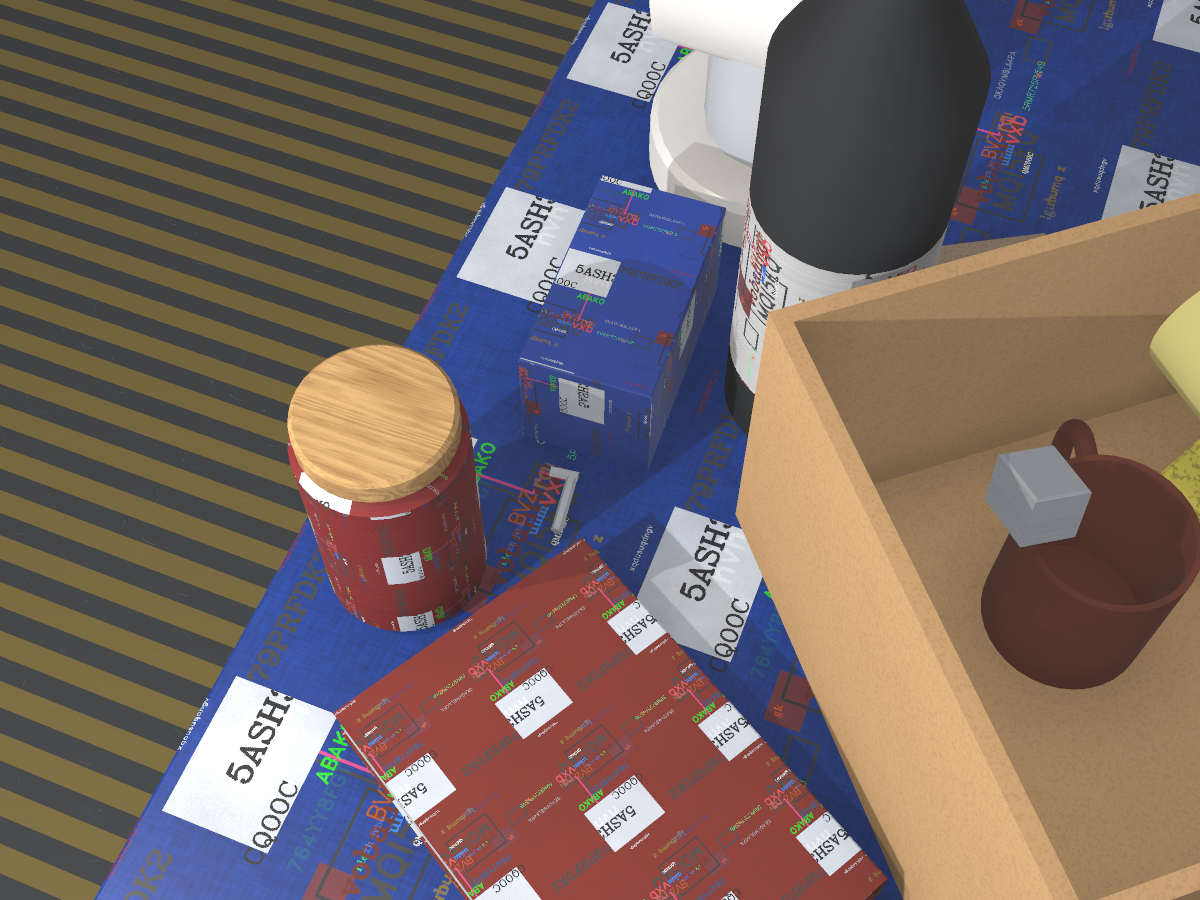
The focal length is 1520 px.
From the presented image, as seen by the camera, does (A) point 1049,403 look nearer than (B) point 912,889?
No

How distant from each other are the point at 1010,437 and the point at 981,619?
0.10m

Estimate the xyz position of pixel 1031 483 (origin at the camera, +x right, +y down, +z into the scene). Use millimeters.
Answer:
(178, 14, 627)

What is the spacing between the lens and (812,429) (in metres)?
0.60

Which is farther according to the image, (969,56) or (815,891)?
(815,891)

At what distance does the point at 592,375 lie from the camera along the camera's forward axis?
2.356 ft

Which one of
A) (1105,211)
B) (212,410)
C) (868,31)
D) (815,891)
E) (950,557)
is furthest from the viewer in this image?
(212,410)

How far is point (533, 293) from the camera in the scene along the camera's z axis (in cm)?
83.0

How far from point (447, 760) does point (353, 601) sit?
0.295ft

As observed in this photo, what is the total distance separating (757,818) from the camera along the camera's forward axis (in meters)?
0.65

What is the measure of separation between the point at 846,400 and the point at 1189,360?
0.492 ft

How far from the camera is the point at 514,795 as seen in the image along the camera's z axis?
25.94 inches

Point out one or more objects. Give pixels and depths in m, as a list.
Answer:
- hex key [564,497]: 0.759 m
- box [621,322]: 0.734 m

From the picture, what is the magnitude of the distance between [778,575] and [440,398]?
0.620 feet

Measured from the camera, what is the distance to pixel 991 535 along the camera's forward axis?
29.53 inches

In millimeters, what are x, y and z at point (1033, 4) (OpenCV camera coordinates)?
(269, -277, 946)

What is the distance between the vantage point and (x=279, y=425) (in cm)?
154.9

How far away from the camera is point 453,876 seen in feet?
2.17
